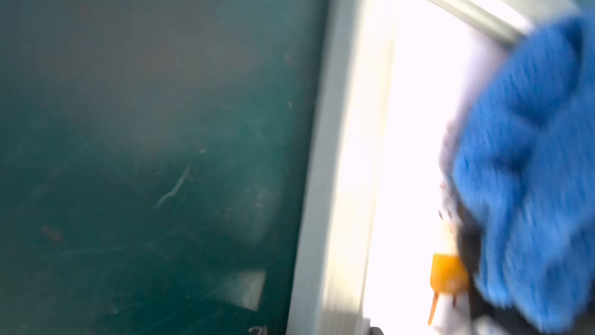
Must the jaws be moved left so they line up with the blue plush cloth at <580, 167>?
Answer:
Nope.
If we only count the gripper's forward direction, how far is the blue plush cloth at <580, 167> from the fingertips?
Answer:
Around 1.2 cm to go.
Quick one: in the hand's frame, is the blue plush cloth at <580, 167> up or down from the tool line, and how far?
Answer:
Go 4.7 cm up.
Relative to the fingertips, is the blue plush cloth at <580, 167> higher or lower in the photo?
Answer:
In the photo, the blue plush cloth at <580, 167> appears higher than the fingertips.
